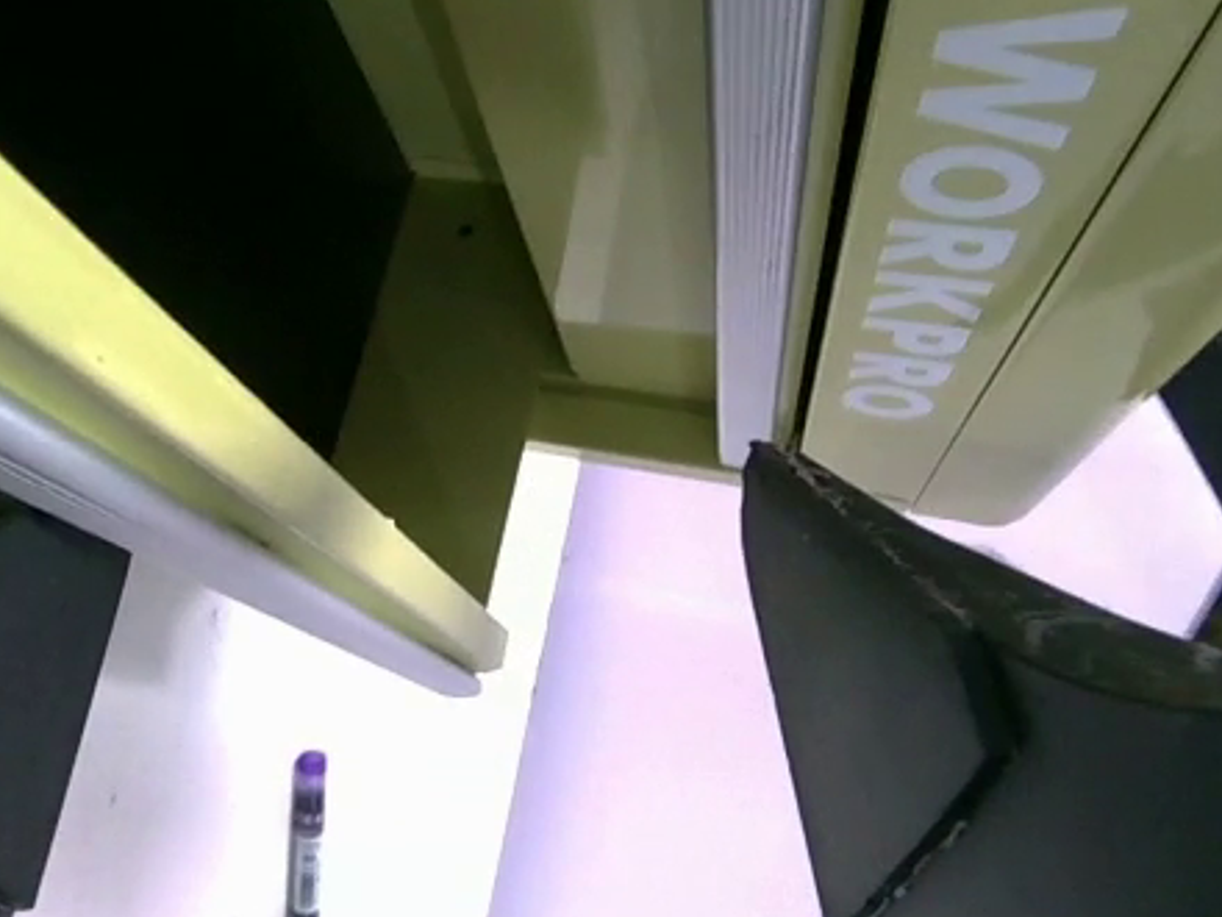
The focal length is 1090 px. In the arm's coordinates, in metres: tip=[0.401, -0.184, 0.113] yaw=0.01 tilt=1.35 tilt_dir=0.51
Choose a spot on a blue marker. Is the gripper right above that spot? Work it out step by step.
Blue marker: at (312, 768)
Spot straight below the gripper: (347, 452)
Offset right in the image ≈ 0.137 m (as if seen from straight overhead; perspective puts the point's pixel left of the landing spot)
Offset up in the image ≈ -0.206 m
Image right, in the arm's axes = (cos(yaw), sin(yaw)) = (cos(0.01), sin(0.01)) = (1.000, 0.010)
Image up, in the arm's axes = (-sin(yaw), cos(yaw)) = (-0.010, 1.000)
Move = offset right * image right + offset up * image up = 0.137 * (1.000, 0.010) + (-0.206) * (-0.010, 1.000) = (0.139, -0.205) m
Goal = tip + move = (0.401, -0.184) + (0.139, -0.205) = (0.540, -0.389) m
Length of the move = sqrt(0.139^2 + (-0.205)^2) = 0.248 m
Lined up (within 0.02 m)? 0.248 >= 0.02, so no
